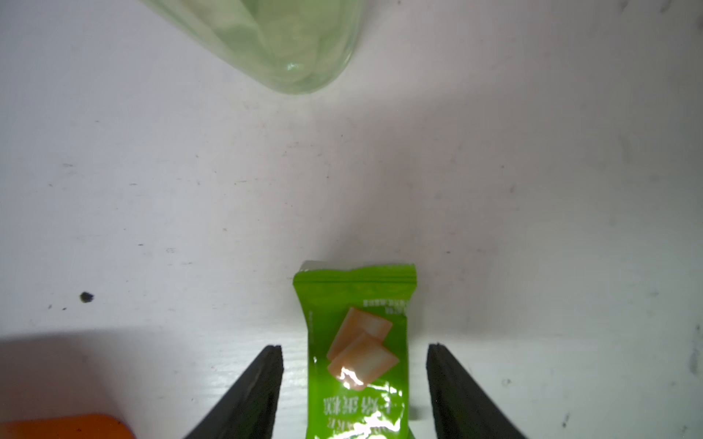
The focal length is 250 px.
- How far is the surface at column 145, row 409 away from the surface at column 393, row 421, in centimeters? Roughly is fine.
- They're about 12 cm apart.
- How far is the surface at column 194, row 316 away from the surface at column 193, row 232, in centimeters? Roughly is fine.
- They're about 4 cm apart.
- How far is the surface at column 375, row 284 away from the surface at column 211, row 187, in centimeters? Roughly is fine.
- They're about 8 cm apart.
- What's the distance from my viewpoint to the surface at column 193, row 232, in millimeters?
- 114 mm or so.
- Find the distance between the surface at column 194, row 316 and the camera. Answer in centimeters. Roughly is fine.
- 12 cm from the camera.
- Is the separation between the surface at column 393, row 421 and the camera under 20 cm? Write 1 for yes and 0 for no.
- 1
